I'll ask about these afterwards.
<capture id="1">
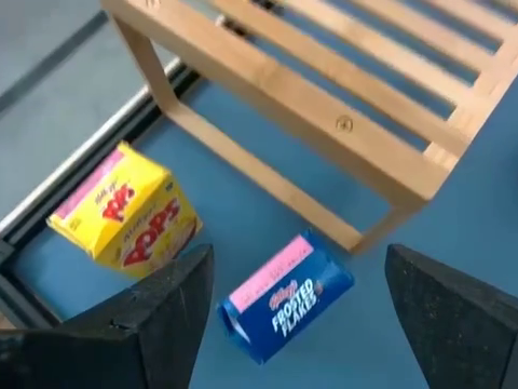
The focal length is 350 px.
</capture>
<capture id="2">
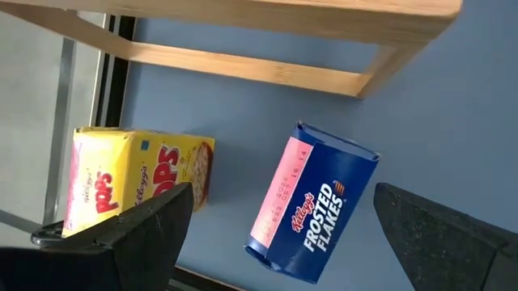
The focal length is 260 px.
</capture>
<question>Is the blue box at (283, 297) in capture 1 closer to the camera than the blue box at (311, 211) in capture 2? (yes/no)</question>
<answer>no</answer>
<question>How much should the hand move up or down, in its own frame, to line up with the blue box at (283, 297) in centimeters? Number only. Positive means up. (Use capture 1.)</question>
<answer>-6.0</answer>
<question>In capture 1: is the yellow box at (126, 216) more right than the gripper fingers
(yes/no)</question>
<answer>no</answer>
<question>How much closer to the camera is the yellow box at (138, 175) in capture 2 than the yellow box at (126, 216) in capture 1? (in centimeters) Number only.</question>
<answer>5.0</answer>
